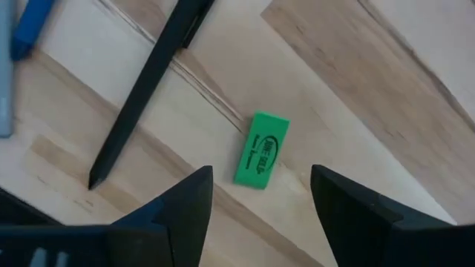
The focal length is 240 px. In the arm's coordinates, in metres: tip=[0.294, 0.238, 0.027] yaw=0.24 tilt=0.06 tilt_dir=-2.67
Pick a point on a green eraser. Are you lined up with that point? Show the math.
Green eraser: at (269, 126)
Where the gripper would land: (263, 147)
Offset right in the image: about 0.003 m
Offset up in the image: about 0.013 m
Image right, in the arm's axes = (cos(yaw), sin(yaw)) = (cos(0.24), sin(0.24)) = (0.971, 0.238)
Image up, in the arm's axes = (-sin(yaw), cos(yaw)) = (-0.238, 0.971)
Move = offset right * image right + offset up * image up = 0.003 * (0.971, 0.238) + 0.013 * (-0.238, 0.971) = (0.000, 0.013) m
Target = tip + move = (0.294, 0.238) + (0.000, 0.013) = (0.294, 0.251) m
Distance to move = sqrt(0.000^2 + 0.013^2) = 0.013 m
Lined up (within 0.02 m)? 0.013 < 0.02, so yes
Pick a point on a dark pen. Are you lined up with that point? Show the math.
Dark pen: at (190, 11)
Where the gripper would land: (263, 147)
Offset right in the image: about -0.037 m
Offset up in the image: about 0.070 m
Image right, in the arm's axes = (cos(yaw), sin(yaw)) = (cos(0.24), sin(0.24)) = (0.971, 0.238)
Image up, in the arm's axes = (-sin(yaw), cos(yaw)) = (-0.238, 0.971)
Move = offset right * image right + offset up * image up = -0.037 * (0.971, 0.238) + 0.070 * (-0.238, 0.971) = (-0.053, 0.059) m
Target = tip + move = (0.294, 0.238) + (-0.053, 0.059) = (0.241, 0.297) m
Distance to move = sqrt((-0.053)^2 + 0.059^2) = 0.079 m
Lined up (within 0.02 m)? 0.079 >= 0.02, so no
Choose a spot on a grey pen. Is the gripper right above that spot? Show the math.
Grey pen: at (5, 133)
Where the gripper would land: (263, 147)
Offset right in the image: about -0.141 m
Offset up in the image: about 0.010 m
Image right, in the arm's axes = (cos(yaw), sin(yaw)) = (cos(0.24), sin(0.24)) = (0.971, 0.238)
Image up, in the arm's axes = (-sin(yaw), cos(yaw)) = (-0.238, 0.971)
Move = offset right * image right + offset up * image up = -0.141 * (0.971, 0.238) + 0.010 * (-0.238, 0.971) = (-0.139, -0.024) m
Target = tip + move = (0.294, 0.238) + (-0.139, -0.024) = (0.155, 0.214) m
Distance to move = sqrt((-0.139)^2 + (-0.024)^2) = 0.141 m
Lined up (within 0.02 m)? 0.141 >= 0.02, so no
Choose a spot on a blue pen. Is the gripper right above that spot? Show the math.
Blue pen: at (35, 14)
Where the gripper would land: (263, 147)
Offset right in the image: about -0.110 m
Offset up in the image: about 0.068 m
Image right, in the arm's axes = (cos(yaw), sin(yaw)) = (cos(0.24), sin(0.24)) = (0.971, 0.238)
Image up, in the arm's axes = (-sin(yaw), cos(yaw)) = (-0.238, 0.971)
Move = offset right * image right + offset up * image up = -0.110 * (0.971, 0.238) + 0.068 * (-0.238, 0.971) = (-0.123, 0.040) m
Target = tip + move = (0.294, 0.238) + (-0.123, 0.040) = (0.171, 0.278) m
Distance to move = sqrt((-0.123)^2 + 0.040^2) = 0.129 m
Lined up (within 0.02 m)? 0.129 >= 0.02, so no
